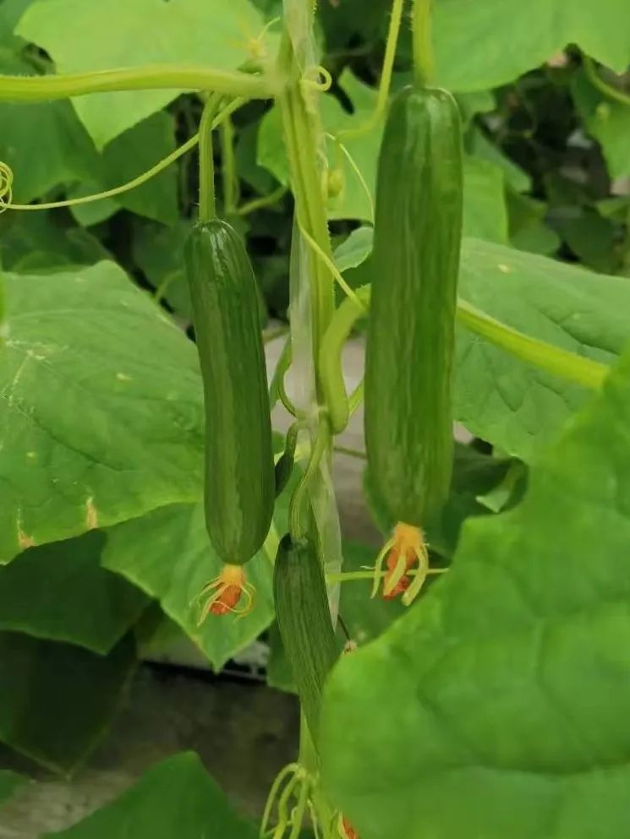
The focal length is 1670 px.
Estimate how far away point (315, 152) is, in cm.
63.0
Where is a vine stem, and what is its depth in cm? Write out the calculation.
Pixel: (207, 161)
Opposite edges: (205, 220), (210, 94)
Apparent size = √((210 - 205)² + (220 - 94)²) = 126 px
True size ≈ 4.8 cm
Depth = focal length · true size / apparent size = 1670 · 4.8 / 126 = 63.6 cm
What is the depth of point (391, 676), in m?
0.51
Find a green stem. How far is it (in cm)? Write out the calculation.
Pixel: (308, 187)
Opposite edges: (285, 32), (318, 394)
Apparent size = √((318 - 285)² + (394 - 32)²) = 364 px
True size ≈ 13.8 cm
Depth = focal length · true size / apparent size = 1670 · 13.8 / 364 = 63.3 cm
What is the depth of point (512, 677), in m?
0.50
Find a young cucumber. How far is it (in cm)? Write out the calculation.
Pixel: (413, 303)
Opposite edges: (406, 520), (423, 90)
Apparent size = √((423 - 406)² + (520 - 90)²) = 430 px
True size ≈ 14.6 cm
Depth = focal length · true size / apparent size = 1670 · 14.6 / 430 = 56.7 cm
